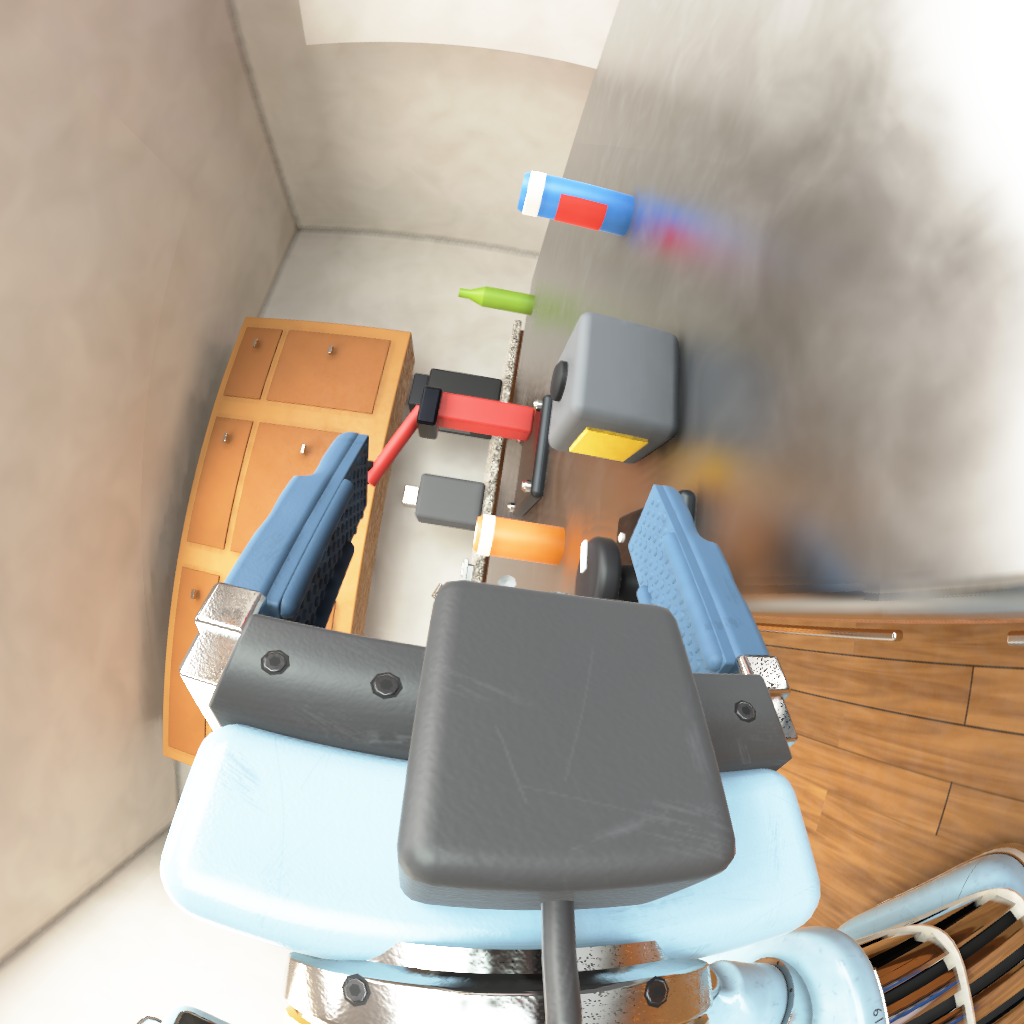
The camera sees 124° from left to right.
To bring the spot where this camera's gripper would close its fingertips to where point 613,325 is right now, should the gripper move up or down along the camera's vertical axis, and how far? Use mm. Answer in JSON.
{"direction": "up", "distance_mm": 86}

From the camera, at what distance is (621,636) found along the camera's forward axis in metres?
0.053

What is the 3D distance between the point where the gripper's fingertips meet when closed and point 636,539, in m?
0.048

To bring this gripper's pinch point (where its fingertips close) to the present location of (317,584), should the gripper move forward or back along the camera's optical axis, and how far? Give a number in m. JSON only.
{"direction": "back", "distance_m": 0.047}

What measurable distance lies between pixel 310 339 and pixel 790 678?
273.6 centimetres

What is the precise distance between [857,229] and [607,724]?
0.147 metres

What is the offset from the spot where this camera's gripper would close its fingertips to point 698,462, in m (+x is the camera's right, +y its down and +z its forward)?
(0.082, -0.015, 0.034)

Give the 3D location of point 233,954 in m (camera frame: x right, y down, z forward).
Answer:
(-1.334, 2.120, 1.252)

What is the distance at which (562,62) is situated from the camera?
160.0cm

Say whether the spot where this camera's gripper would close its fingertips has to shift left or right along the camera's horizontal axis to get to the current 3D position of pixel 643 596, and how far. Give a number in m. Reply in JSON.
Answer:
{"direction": "right", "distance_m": 0.043}

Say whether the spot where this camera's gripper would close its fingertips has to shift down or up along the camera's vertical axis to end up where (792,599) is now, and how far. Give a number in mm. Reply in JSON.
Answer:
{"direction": "down", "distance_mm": 32}

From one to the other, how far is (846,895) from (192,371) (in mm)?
3546

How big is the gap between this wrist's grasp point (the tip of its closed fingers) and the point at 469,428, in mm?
529

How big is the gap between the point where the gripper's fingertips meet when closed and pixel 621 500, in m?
0.147

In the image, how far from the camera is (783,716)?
0.273ft

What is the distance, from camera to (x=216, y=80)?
1361 millimetres

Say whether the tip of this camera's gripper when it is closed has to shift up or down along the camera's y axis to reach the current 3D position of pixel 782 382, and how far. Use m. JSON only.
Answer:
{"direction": "up", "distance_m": 0.037}

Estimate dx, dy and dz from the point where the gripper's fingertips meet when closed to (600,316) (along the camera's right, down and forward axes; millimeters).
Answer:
(45, -91, 59)

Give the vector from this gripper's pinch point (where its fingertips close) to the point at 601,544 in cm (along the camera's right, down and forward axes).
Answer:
(4.1, 2.1, 4.8)

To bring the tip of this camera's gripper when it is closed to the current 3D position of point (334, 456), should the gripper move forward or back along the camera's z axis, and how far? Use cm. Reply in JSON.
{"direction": "back", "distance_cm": 2.8}
